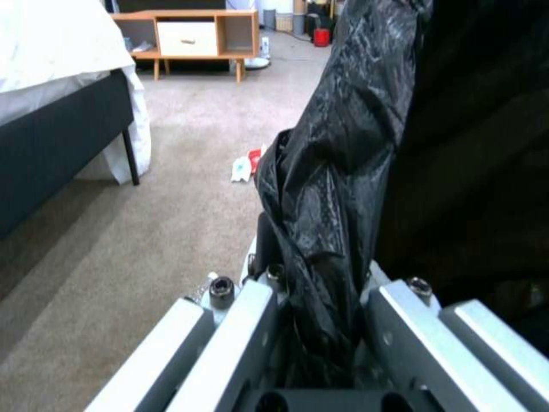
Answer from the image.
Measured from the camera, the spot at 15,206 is 24.0 inches away.
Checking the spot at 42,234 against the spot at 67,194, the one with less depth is the spot at 42,234.
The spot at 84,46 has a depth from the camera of 31.1 inches.
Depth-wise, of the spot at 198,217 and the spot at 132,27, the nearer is the spot at 198,217.
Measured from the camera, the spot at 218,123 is 63.6 inches away.
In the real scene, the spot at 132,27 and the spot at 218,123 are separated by 52.3 inches, point to point.
